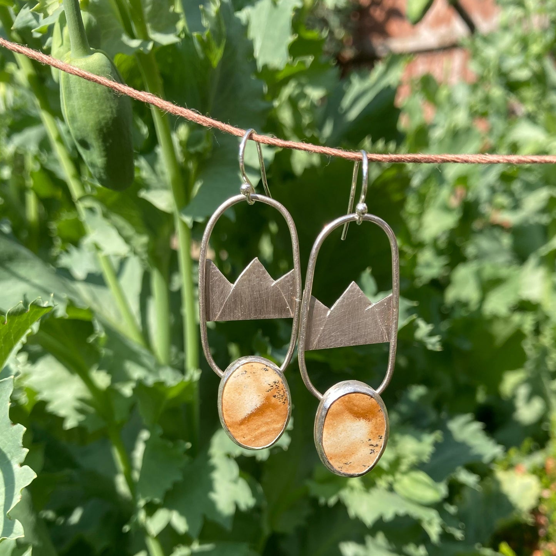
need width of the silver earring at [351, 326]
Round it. 0.02 metres
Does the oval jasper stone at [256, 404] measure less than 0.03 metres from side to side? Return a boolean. True
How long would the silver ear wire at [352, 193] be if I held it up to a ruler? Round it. 0.02 metres
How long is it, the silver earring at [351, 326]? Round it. 0.06 metres
